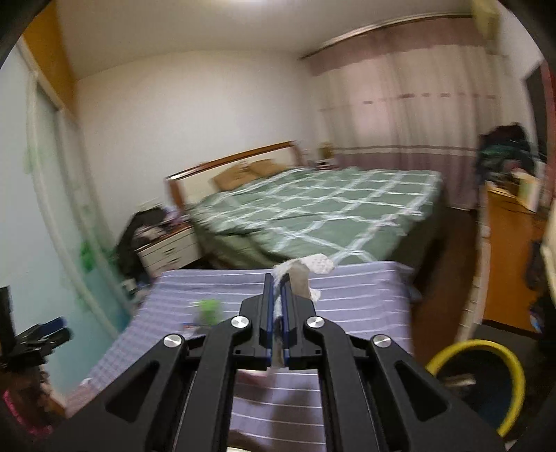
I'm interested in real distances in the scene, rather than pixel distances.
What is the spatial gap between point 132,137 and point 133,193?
0.630m

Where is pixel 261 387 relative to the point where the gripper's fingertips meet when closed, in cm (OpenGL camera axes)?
(-2.2, -20.4, -12.6)

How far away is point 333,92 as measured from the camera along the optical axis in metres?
2.766

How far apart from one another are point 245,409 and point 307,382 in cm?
10.0

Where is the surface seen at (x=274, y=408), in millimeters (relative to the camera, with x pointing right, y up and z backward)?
(-2, -251, -218)

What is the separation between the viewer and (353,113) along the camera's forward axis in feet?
8.818

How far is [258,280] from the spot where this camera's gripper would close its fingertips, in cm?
38.3

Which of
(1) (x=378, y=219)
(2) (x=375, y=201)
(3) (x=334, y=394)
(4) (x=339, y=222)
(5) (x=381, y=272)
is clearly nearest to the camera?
(3) (x=334, y=394)

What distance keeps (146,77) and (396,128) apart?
10.603 ft

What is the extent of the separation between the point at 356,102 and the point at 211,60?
2.126 m

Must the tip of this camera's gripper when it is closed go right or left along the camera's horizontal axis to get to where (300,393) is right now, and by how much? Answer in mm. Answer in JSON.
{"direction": "right", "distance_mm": 33}

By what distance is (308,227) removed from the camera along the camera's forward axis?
1.149 metres

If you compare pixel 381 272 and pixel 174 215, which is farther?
pixel 174 215

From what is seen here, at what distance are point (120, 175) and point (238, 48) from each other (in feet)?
7.638

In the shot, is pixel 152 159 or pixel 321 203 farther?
pixel 152 159

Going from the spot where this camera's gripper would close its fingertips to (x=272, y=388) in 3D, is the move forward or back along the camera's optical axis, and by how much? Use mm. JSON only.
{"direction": "forward", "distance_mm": 123}

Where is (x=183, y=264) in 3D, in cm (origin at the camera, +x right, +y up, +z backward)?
(-94.9, -37.5, -203.0)

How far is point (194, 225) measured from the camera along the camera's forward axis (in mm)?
2025

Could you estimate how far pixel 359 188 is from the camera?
1620mm

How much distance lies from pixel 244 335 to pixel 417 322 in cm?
139.9

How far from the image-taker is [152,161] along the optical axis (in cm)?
202.5

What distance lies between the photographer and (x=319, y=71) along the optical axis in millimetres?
2746

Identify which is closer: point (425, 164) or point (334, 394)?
point (334, 394)

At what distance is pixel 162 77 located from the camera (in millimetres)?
1825

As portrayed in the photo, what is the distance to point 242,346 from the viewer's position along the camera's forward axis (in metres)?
0.070

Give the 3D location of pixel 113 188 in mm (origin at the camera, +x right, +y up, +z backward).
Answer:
(-1769, 430, -1799)

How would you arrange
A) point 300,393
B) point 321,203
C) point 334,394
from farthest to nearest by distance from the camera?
point 321,203 > point 300,393 > point 334,394
